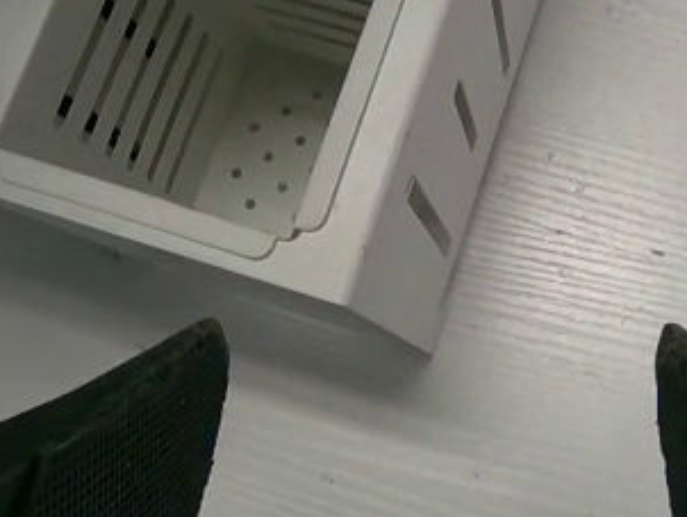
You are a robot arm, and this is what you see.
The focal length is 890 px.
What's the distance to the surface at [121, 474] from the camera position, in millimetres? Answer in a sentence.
From where the picture was taken, the surface at [121, 474] is about 113 millimetres away.
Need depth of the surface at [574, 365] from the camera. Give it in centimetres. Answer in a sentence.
The surface at [574, 365] has a depth from the camera of 30.0 centimetres.
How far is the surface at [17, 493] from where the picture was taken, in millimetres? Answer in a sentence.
The depth of the surface at [17, 493] is 89 millimetres.
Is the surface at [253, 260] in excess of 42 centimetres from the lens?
Nope
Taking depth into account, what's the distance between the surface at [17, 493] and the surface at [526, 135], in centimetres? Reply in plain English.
Straight-line distance, the surface at [17, 493] to the surface at [526, 135]: 25.8 centimetres.
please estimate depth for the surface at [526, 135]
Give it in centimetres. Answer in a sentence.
Relative to the camera, the surface at [526, 135] sits at a depth of 31.8 centimetres.
